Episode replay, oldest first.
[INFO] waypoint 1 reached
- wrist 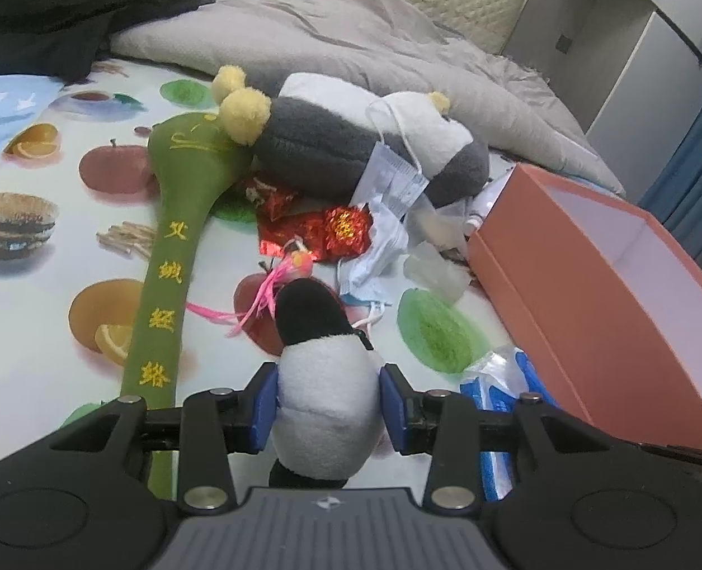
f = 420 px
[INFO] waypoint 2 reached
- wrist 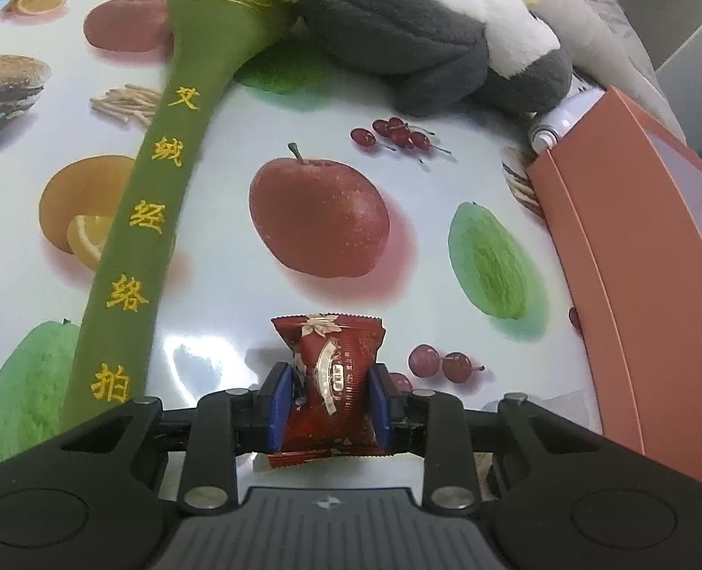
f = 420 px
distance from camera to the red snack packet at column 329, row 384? 5.7 inches
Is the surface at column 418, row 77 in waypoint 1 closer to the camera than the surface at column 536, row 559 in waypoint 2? No
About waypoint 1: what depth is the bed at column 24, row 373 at 7.3 inches
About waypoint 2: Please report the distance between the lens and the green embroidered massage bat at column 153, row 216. 6.4 inches
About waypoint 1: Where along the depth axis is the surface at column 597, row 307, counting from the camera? 11.2 inches
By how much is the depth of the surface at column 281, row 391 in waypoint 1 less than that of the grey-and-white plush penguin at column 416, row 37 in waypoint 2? 4.3 inches
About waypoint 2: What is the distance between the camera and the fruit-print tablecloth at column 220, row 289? 7.6 inches
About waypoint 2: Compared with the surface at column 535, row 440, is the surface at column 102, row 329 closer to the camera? No
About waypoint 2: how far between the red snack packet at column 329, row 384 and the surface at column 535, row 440 3.2 inches
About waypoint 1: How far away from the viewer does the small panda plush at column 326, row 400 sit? 5.3 inches
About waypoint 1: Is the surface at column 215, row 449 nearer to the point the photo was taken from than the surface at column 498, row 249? Yes
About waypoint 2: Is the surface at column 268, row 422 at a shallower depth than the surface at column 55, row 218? Yes
